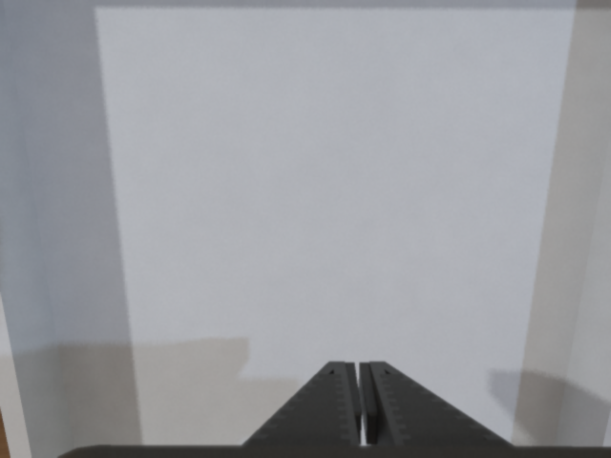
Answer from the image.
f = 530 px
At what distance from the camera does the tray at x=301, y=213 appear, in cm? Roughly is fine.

It's 17 cm away.

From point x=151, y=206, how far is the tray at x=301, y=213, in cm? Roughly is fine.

roughly 5 cm

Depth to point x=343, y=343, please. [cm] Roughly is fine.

19 cm or so.

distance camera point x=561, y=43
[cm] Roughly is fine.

Looks like 16 cm.

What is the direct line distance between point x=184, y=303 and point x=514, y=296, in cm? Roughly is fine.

It's about 11 cm.

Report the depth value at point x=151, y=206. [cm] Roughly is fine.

About 17 cm from the camera.

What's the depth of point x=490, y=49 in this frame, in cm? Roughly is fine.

About 16 cm from the camera.

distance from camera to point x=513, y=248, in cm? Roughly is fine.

The camera is 18 cm from point x=513, y=248.

